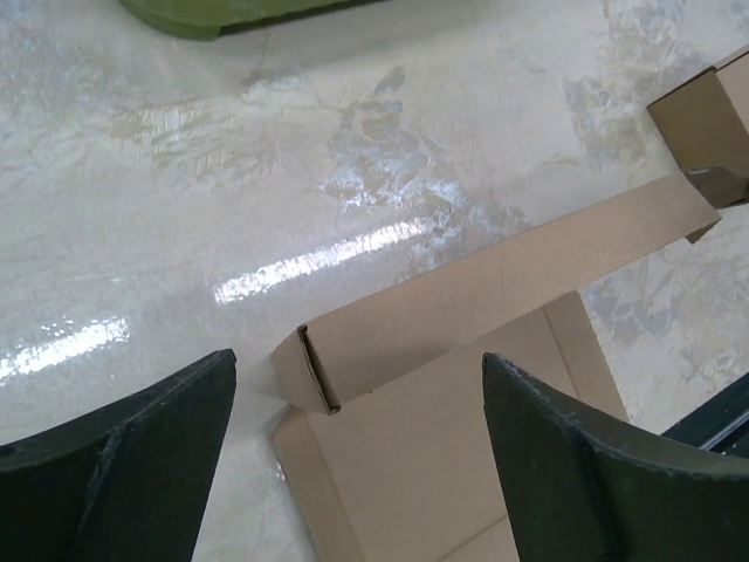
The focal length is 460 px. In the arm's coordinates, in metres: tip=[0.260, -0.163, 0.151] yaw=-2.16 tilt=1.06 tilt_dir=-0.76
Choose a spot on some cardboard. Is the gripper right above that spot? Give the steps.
Cardboard: pixel (357, 348)
Where the gripper would land: (352, 360)
Gap right in the picture ~ 0.002 m
Gap up in the picture ~ 0.005 m
Picture right, in the arm's axes = (cos(yaw), sin(yaw)) = (cos(-2.16), sin(-2.16)) = (-0.556, -0.831)
Picture up, in the arm's axes = (-sin(yaw), cos(yaw)) = (0.831, -0.556)
Move = gap right * picture right + gap up * picture up = 0.002 * (-0.556, -0.831) + 0.005 * (0.831, -0.556) = (0.003, -0.004) m
Target = tip + move = (0.260, -0.163) + (0.003, -0.004) = (0.263, -0.167) m
Length of the move = sqrt(0.003**2 + (-0.004)**2) = 0.005 m
Lined up (within 0.02 m)? 0.005 < 0.02, so yes
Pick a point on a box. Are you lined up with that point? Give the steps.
Box: pixel (393, 480)
Where the gripper would land: (352, 360)
Gap right in the picture ~ 0.062 m
Gap up in the picture ~ -0.069 m
Picture right, in the arm's axes = (cos(yaw), sin(yaw)) = (cos(-2.16), sin(-2.16)) = (-0.556, -0.831)
Picture up, in the arm's axes = (-sin(yaw), cos(yaw)) = (0.831, -0.556)
Move = gap right * picture right + gap up * picture up = 0.062 * (-0.556, -0.831) + (-0.069) * (0.831, -0.556) = (-0.092, -0.013) m
Target = tip + move = (0.260, -0.163) + (-0.092, -0.013) = (0.168, -0.176) m
Length of the move = sqrt((-0.092)**2 + (-0.013)**2) = 0.093 m
Lined up (within 0.02 m)? 0.093 >= 0.02, so no
